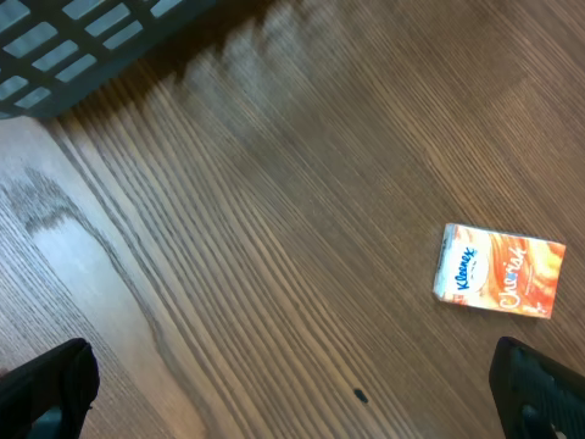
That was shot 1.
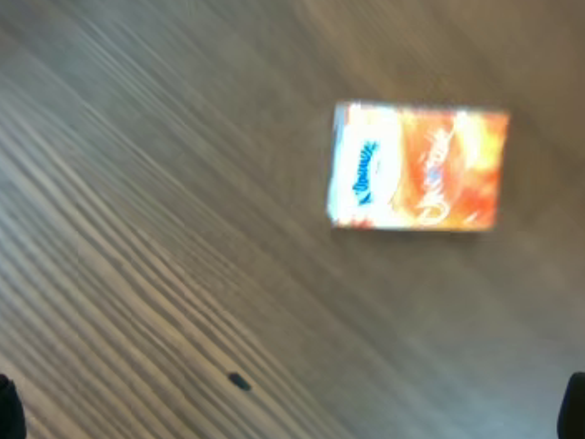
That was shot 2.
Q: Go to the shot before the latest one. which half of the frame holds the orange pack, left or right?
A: right
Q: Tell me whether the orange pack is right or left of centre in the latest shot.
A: right
